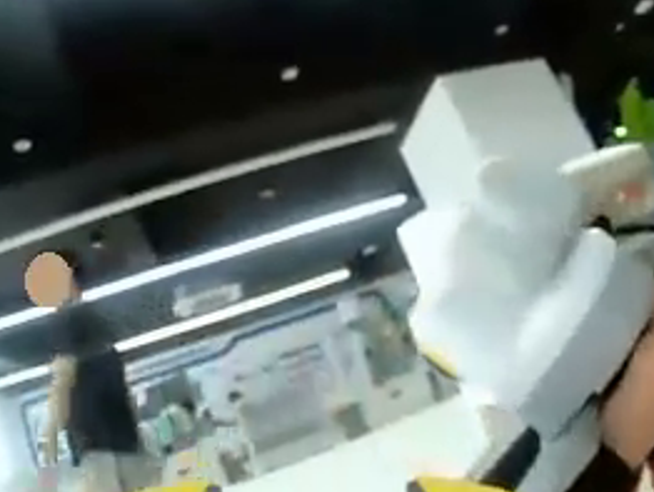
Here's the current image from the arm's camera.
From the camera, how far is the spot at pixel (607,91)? The distance from the camera to the spot at pixel (607,91) comes out to 4.08 m.
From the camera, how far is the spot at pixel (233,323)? The distance from the camera to the spot at pixel (233,323) comes out to 5.43 m.
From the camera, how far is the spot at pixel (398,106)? The distance from the camera to the spot at pixel (398,106) comes out to 3.96 m.
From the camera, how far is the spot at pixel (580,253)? The distance from the camera to the spot at pixel (580,253) comes out to 0.15 m.
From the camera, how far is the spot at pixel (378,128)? The distance from the camera to the spot at pixel (378,128) comes out to 4.13 m.
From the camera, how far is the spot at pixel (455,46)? The distance from the camera to the spot at pixel (455,46) comes out to 3.52 m.
